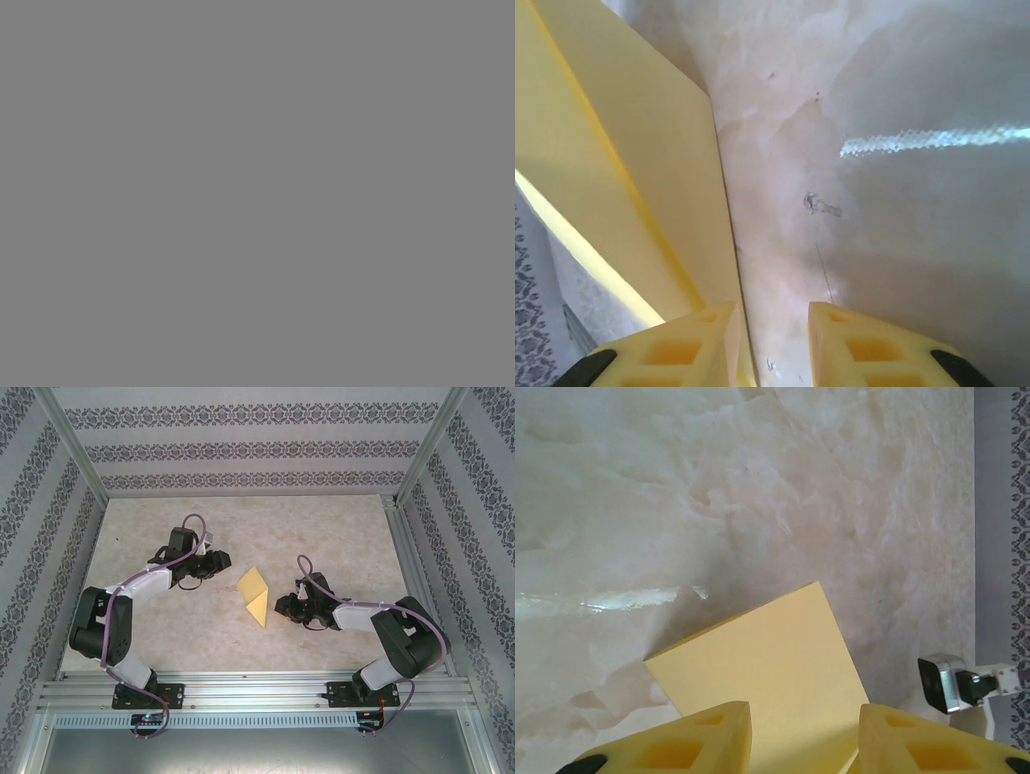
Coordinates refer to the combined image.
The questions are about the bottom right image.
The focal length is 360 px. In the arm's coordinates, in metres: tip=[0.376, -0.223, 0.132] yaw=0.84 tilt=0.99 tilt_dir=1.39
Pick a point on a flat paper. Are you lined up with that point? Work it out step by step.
Flat paper: pixel (763, 658)
Spot straight below the gripper: (605, 660)
Offset right in the picture ≈ 0.049 m
Offset up in the picture ≈ 0.001 m
Picture right, in the arm's axes = (cos(yaw), sin(yaw)) = (cos(0.84), sin(0.84)) = (0.667, 0.745)
Picture up, in the arm's axes = (-sin(yaw), cos(yaw)) = (-0.745, 0.667)
Move = offset right * picture right + offset up * picture up = 0.049 * (0.667, 0.745) + 0.001 * (-0.745, 0.667) = (0.032, 0.037) m
Goal = tip + move = (0.376, -0.223) + (0.032, 0.037) = (0.408, -0.186) m
Length of the move = sqrt(0.032^2 + 0.037^2) = 0.049 m
Lined up (within 0.02 m)? 0.049 >= 0.02, so no
